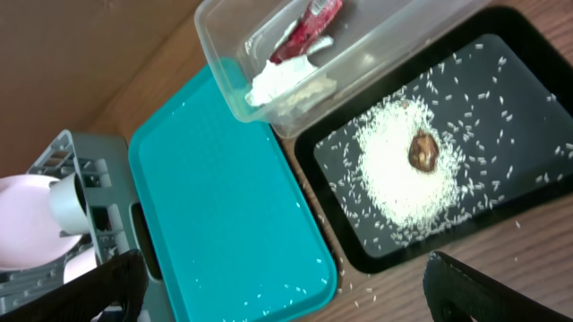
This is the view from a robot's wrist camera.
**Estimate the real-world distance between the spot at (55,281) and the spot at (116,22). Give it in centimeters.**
57.6 centimetres

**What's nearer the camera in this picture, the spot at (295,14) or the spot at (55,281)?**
the spot at (295,14)

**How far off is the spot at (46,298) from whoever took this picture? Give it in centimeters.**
6.3 centimetres

